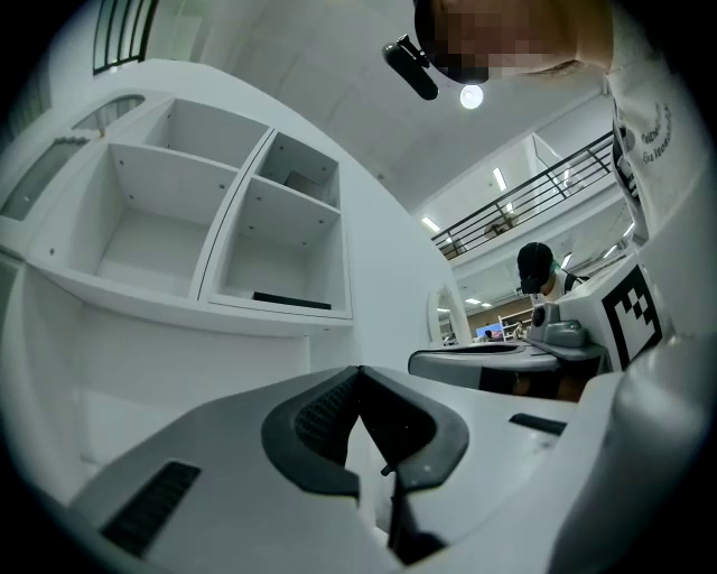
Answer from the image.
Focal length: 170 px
Say whether the point at (337,298) sits closer to the lens than the point at (422,391) does. Write 1 for yes and 0 for no.
=> 0
What's the range from the camera to the point at (378,350)? Give it in cm.
=> 77.9 cm
For this image, determine the depth of the point at (428,360). Give it in cm.
=> 12.4 cm
I'd like the distance from the camera to the point at (481,385). Give it in cm.
=> 8.7 cm
